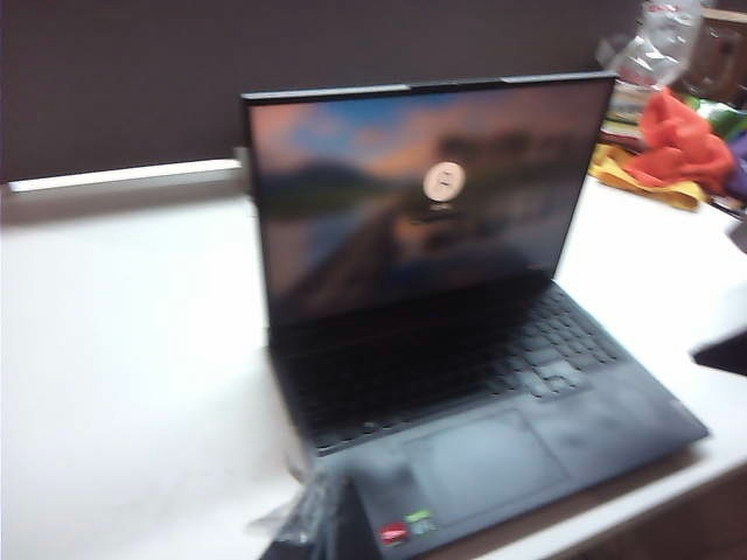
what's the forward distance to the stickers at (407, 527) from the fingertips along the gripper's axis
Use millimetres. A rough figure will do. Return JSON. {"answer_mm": 192}
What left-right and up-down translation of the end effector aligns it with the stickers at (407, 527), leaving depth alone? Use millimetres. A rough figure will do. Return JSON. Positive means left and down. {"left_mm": -25, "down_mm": 272}
